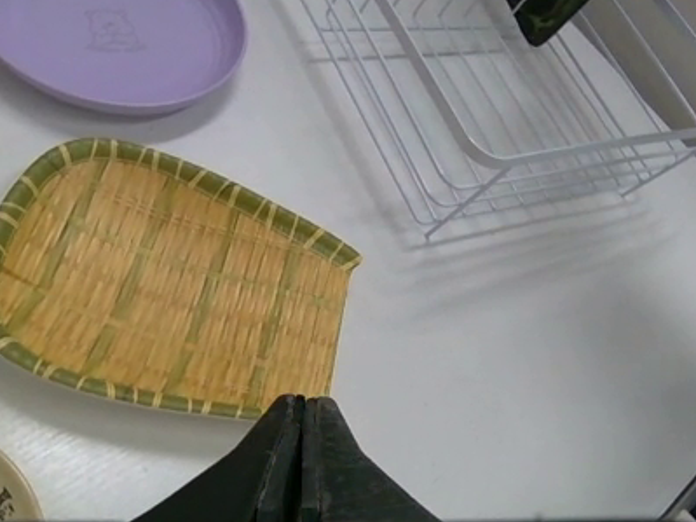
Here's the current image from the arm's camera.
| closer: pixel [42, 278] or pixel [46, 4] | Pixel [42, 278]. |
| camera-to-pixel [691, 123] distance | 30 in. |
| pixel [321, 426] depth from viewpoint | 5 in. |
| camera depth of pixel [25, 435] | 13 in. |
| pixel [412, 205] z distance from camera | 21 in. |
| pixel [395, 301] depth from viewpoint | 19 in. |
| point-to-point distance pixel [412, 205]–pixel [691, 123] | 16 in. |
| Distance (pixel [46, 4], pixel [42, 278]) | 9 in. |
